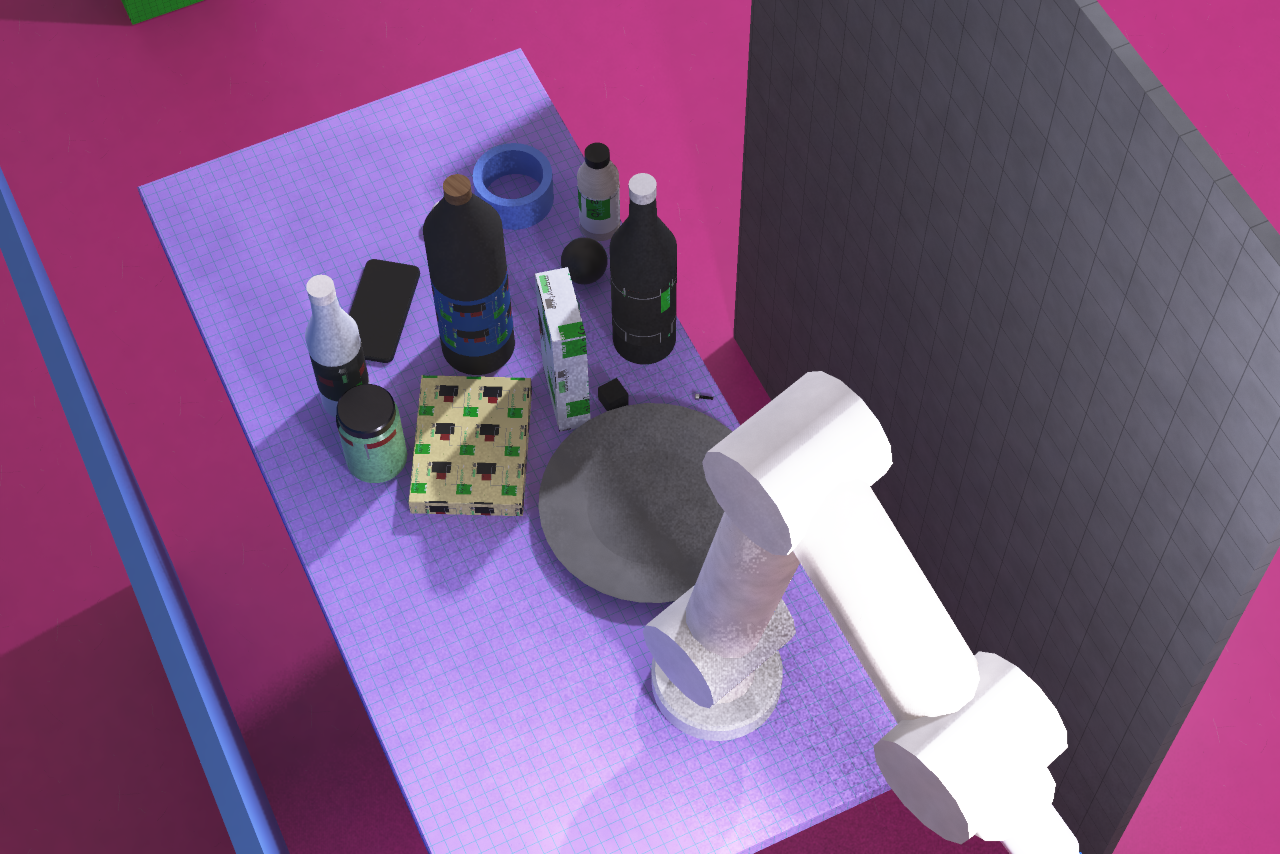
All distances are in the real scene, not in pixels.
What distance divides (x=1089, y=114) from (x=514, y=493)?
0.758m

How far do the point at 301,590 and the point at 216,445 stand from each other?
31.9cm

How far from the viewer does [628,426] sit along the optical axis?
96.15 inches

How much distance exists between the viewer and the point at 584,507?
94.33 inches

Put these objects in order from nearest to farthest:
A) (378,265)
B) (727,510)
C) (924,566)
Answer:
(727,510) < (378,265) < (924,566)

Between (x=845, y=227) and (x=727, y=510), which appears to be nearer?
(x=727, y=510)

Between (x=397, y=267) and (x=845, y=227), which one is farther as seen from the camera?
(x=845, y=227)

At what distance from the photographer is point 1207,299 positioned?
2.042 meters

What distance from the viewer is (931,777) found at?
1.673 metres

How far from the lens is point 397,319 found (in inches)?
99.48

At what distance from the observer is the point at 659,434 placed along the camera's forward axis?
2.440 meters

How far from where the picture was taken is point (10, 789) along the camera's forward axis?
10.567 feet

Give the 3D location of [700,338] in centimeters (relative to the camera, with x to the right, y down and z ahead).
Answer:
(10.5, -15.3, 363.5)

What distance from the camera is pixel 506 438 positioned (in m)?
2.418

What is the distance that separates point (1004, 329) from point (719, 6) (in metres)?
1.671

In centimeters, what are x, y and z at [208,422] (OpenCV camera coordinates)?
(-73.0, -0.8, 355.6)

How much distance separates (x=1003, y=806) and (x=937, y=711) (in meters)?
0.095

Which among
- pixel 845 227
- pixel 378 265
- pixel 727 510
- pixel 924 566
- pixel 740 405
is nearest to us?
pixel 727 510

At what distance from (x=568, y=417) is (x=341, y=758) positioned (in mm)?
1037

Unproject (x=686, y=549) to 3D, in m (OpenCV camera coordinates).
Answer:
(0.052, 0.138, 2.368)

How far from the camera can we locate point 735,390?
3580mm

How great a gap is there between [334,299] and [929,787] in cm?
93.4

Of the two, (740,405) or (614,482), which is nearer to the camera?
(614,482)
